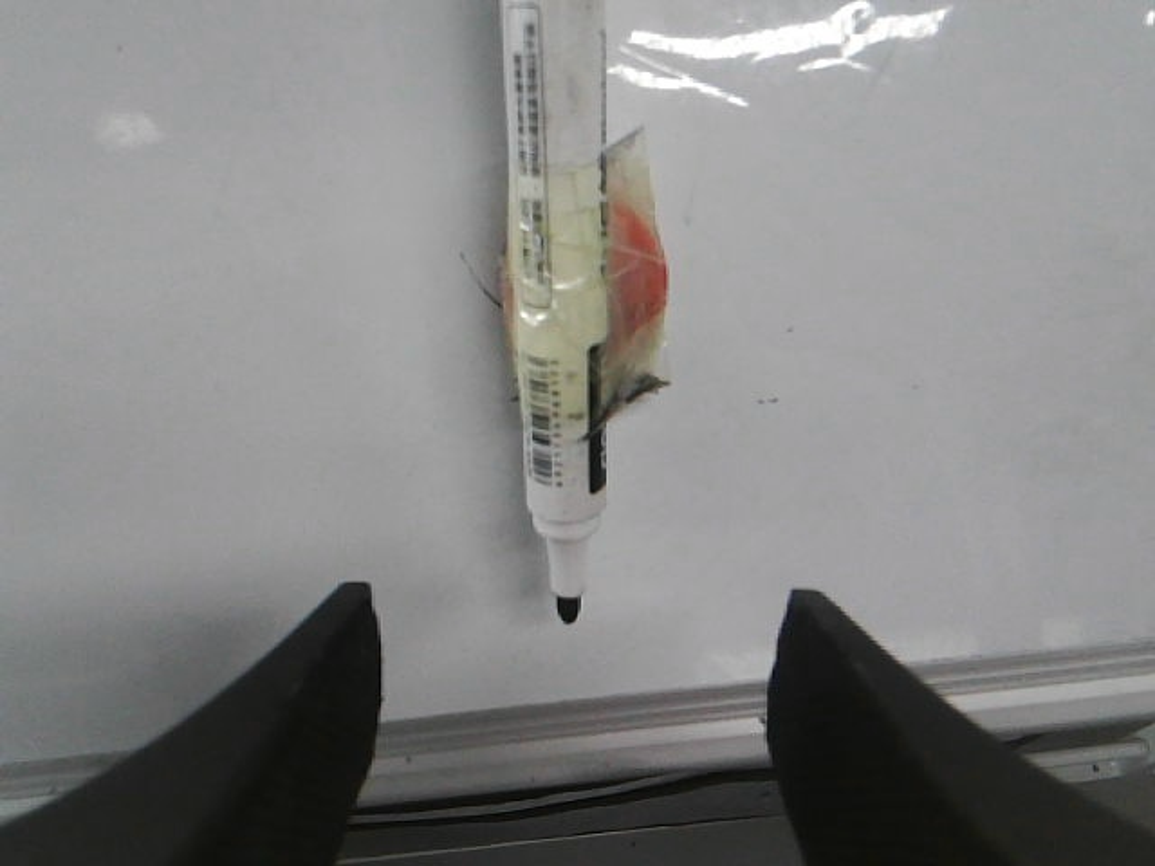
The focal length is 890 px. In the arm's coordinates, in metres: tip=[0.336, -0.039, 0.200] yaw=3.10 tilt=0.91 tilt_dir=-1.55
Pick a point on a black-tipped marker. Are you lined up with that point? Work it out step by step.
Black-tipped marker: pixel (567, 605)
Going straight down, the gripper lands at: (590, 777)
Error right in the image ≈ -0.004 m
Error up in the image ≈ 0.022 m
Image right, in the arm's axes = (cos(yaw), sin(yaw)) = (cos(3.10), sin(3.10)) = (-0.999, 0.042)
Image up, in the arm's axes = (-sin(yaw), cos(yaw)) = (-0.042, -0.999)
Move = error right × image right + error up × image up = -0.004 × (-0.999, 0.042) + 0.022 × (-0.042, -0.999) = (0.003, -0.022) m
Target = tip + move = (0.336, -0.039) + (0.003, -0.022) = (0.339, -0.061) m
Length of the move = √(0.003² + (-0.022)²) = 0.022 m
Lined up (within 0.02 m)? 0.022 ≥ 0.02, so no
